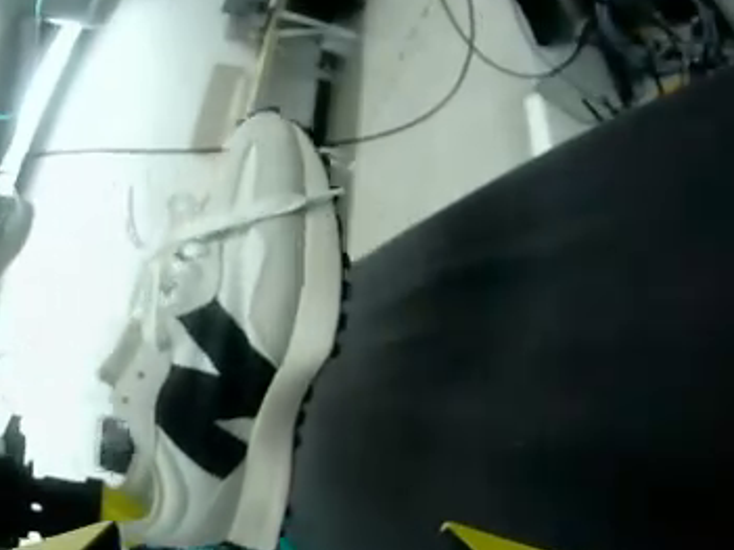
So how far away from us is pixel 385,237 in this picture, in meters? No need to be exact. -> I'd estimate 2.38 m.
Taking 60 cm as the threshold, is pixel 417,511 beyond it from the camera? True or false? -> false
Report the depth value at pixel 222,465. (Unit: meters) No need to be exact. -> I'd estimate 0.22 m.
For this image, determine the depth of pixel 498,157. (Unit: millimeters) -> About 1605 mm.
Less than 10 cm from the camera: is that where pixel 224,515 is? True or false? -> false
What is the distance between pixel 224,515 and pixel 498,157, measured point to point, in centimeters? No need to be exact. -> My estimate is 161 cm.
